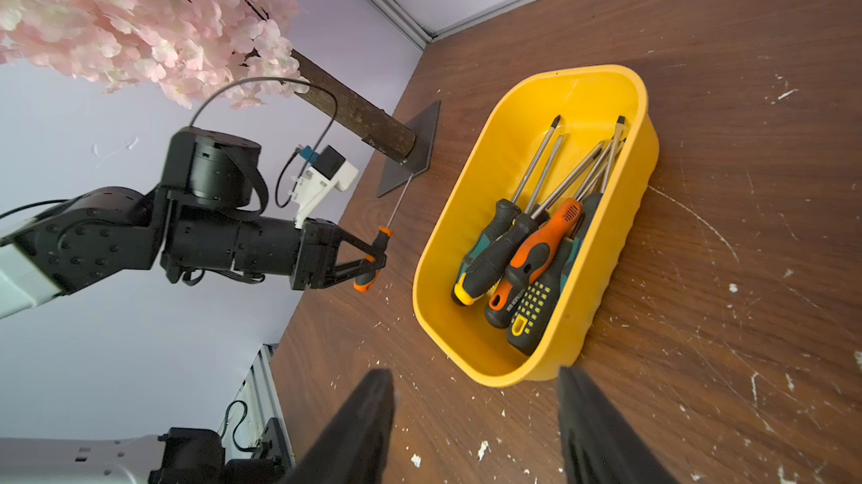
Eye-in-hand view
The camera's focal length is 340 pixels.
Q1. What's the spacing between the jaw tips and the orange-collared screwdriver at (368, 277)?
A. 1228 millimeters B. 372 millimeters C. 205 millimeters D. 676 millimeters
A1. B.

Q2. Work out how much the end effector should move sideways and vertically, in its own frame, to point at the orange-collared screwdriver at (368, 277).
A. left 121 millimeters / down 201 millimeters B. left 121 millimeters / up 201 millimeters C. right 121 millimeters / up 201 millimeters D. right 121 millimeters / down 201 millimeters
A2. A.

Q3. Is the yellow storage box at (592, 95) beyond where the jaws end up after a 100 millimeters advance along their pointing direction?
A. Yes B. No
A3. A.

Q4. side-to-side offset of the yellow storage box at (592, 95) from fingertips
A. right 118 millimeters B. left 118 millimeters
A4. A.

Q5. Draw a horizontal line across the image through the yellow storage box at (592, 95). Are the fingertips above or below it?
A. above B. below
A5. B.

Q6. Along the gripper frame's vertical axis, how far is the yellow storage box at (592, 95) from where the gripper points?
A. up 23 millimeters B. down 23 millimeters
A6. A.

